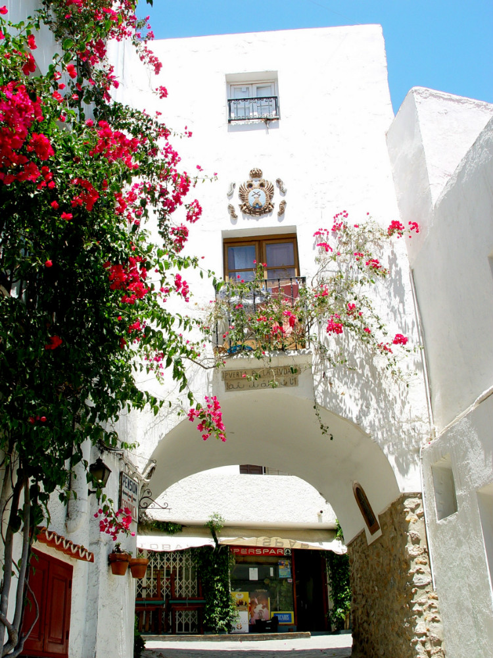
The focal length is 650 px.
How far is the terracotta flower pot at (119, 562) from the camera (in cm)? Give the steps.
Endpoints: (119, 552), (119, 575)
Physical span ≈ 22.4 cm
Apparent span = 575 - 552 = 23 px
Distance from the camera = focal length * physical span / apparent span = 650 * 22.4 / 23 = 633.0 cm
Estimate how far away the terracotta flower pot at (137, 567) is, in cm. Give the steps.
Endpoints: (138, 557), (139, 579)
Physical span ≈ 22.9 cm
Apparent span = sqrt((139 - 138)^2 + (579 - 557)^2) = 22 px
Distance from the camera = focal length * physical span / apparent span = 650 * 22.9 / 22 = 676.6 cm
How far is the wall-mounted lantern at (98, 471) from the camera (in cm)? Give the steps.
Endpoints: (99, 457), (99, 489)
Physical span ≈ 28.5 cm
Apparent span = 489 - 457 = 32 px
Distance from the camera = focal length * physical span / apparent span = 650 * 28.5 / 32 = 578.9 cm
